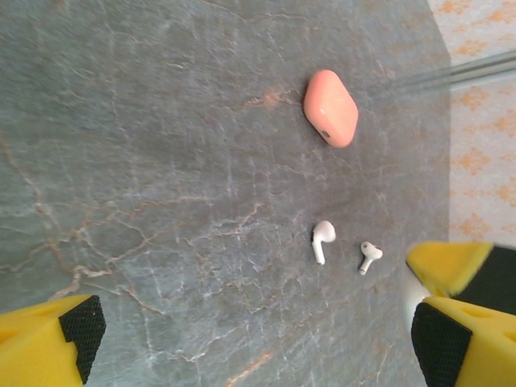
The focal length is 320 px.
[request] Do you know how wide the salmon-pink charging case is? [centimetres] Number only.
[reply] 5.9
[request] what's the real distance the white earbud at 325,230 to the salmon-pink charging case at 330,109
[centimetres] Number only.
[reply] 9.0
